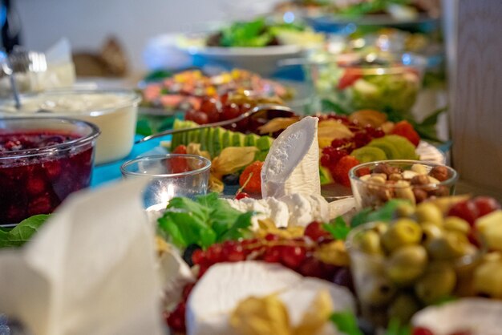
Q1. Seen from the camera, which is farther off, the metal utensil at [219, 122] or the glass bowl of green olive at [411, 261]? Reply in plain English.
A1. Seen from the camera, of the metal utensil at [219, 122] and the glass bowl of green olive at [411, 261] the further one is the metal utensil.

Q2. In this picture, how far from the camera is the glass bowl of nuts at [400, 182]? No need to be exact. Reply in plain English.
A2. The glass bowl of nuts at [400, 182] sits 93 cm from the camera.

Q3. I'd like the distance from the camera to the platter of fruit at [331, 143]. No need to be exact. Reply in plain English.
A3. The z-distance from the camera to the platter of fruit at [331, 143] is 124 cm.

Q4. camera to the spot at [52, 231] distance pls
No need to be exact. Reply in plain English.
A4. The spot at [52, 231] has a depth from the camera of 71 cm.

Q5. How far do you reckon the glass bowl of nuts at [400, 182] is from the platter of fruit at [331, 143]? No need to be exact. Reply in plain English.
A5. Measured point to point, the glass bowl of nuts at [400, 182] and the platter of fruit at [331, 143] are 31 cm apart.

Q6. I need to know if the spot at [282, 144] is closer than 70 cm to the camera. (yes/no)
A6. No

